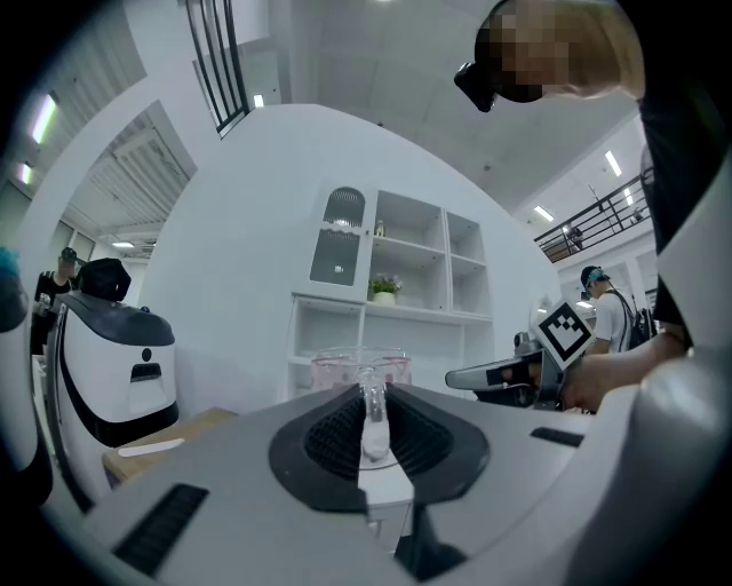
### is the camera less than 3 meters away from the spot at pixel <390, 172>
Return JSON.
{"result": true}

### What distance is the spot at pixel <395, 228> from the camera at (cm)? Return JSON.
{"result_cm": 106.3}

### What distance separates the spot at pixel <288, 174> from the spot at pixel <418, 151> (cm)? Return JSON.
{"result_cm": 129.2}

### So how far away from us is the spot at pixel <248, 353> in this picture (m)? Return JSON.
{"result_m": 0.753}

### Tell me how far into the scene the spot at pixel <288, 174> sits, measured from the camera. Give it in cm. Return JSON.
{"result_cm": 105.8}

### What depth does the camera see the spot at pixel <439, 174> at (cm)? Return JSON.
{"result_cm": 138.7}

